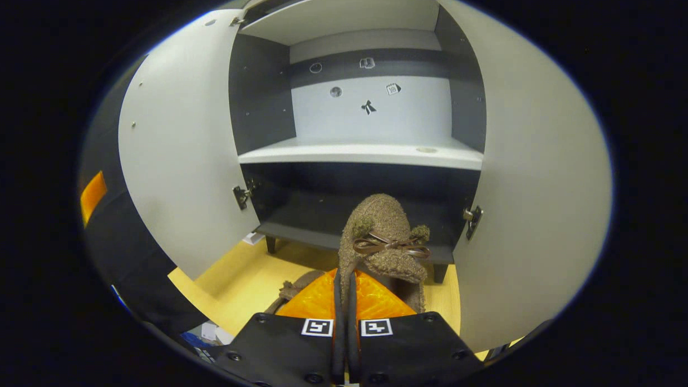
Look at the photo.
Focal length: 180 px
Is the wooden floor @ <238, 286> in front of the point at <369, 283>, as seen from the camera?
No.
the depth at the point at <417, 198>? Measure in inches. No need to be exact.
19
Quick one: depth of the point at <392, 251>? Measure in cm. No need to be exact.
13
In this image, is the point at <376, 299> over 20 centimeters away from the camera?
No.
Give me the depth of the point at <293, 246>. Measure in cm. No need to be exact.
50
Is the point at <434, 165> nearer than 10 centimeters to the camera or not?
No.
